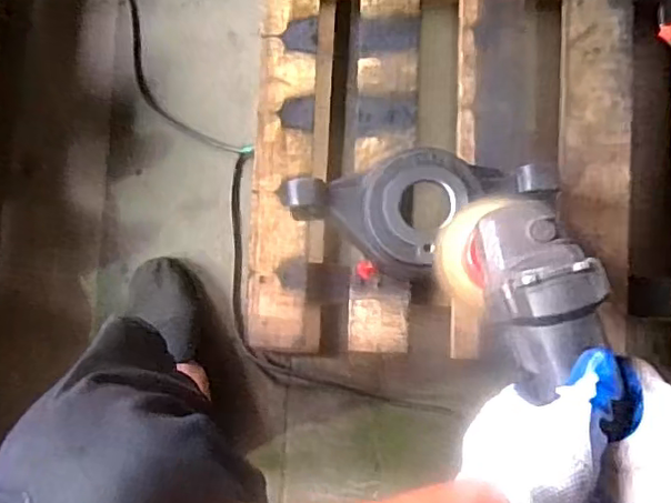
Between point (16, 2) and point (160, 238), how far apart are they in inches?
14.85

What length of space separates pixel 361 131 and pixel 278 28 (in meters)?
0.144

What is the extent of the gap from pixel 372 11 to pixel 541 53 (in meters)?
0.228

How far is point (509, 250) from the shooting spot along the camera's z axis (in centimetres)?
45.5

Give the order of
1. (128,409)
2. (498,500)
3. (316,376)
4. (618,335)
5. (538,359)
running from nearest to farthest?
(128,409), (498,500), (538,359), (618,335), (316,376)

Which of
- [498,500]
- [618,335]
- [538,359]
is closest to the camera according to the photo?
[498,500]

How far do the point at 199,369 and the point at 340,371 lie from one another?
0.164 meters

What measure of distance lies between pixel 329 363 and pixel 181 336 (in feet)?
0.565

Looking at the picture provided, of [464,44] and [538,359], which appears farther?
[464,44]

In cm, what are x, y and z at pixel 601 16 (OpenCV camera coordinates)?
(26.0, -23.4, 67.9)

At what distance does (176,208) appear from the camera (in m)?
0.753

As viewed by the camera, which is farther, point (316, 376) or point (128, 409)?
point (316, 376)

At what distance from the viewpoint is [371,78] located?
26.02 inches

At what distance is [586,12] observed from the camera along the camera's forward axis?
68.0 cm

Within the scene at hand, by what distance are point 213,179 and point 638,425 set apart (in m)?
0.526

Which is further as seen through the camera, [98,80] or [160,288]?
[98,80]

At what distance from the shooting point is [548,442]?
364 millimetres

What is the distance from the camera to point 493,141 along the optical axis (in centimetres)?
65.1

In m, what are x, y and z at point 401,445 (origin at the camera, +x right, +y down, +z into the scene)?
(0.070, 0.214, 0.697)

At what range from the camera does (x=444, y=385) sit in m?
0.703

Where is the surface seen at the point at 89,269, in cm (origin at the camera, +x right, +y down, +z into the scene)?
(-30.2, 2.2, 73.7)

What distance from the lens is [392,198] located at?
54.6cm

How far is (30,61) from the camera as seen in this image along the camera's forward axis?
78.3 centimetres
